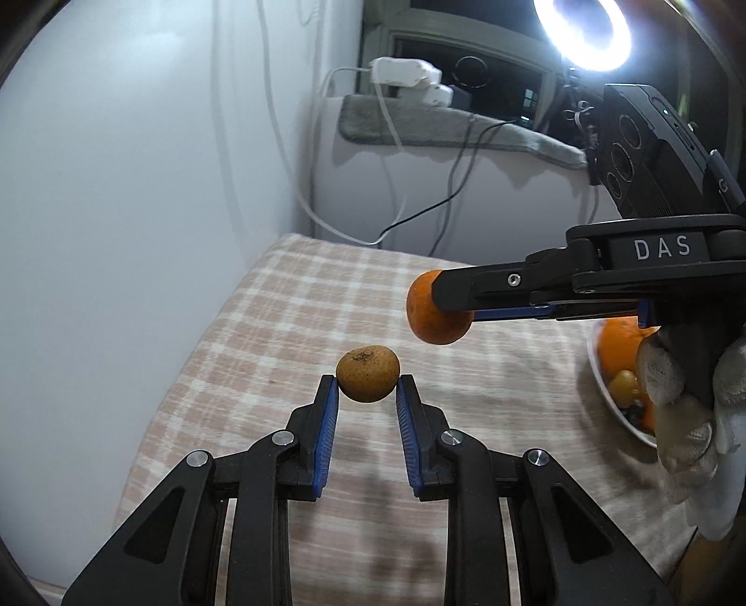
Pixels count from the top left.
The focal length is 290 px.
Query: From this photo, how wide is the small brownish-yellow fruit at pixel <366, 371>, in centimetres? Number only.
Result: 2.7
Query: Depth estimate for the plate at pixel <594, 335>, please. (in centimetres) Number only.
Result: 23.4
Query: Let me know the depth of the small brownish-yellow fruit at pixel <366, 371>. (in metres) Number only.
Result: 0.117
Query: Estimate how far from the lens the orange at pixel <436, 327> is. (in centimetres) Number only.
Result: 13.7
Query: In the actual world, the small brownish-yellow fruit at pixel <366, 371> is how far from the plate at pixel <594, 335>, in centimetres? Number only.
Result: 26.8
